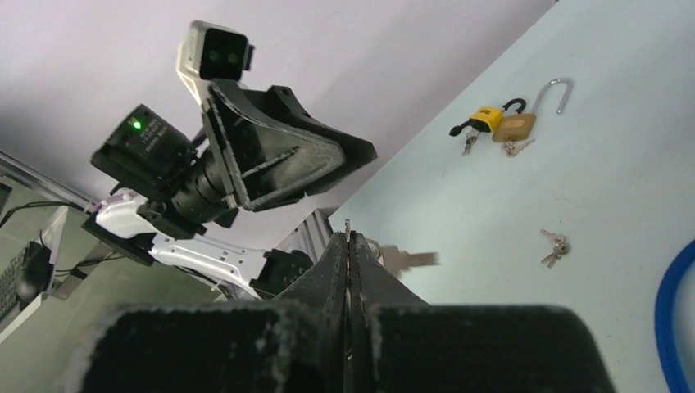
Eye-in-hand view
[INFO] distant one of point (266, 361), point (129, 251): Point (129, 251).
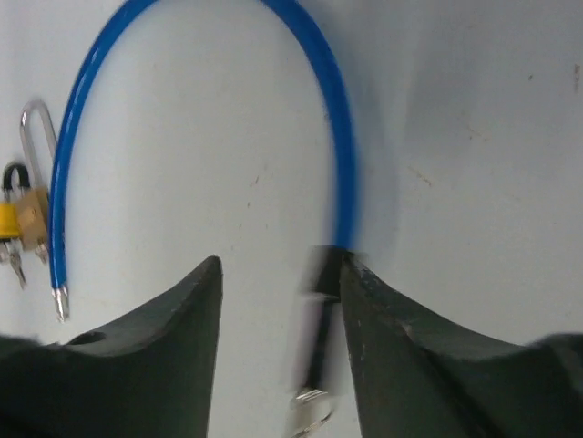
[INFO] distant one of point (59, 251), point (291, 179): Point (59, 251).
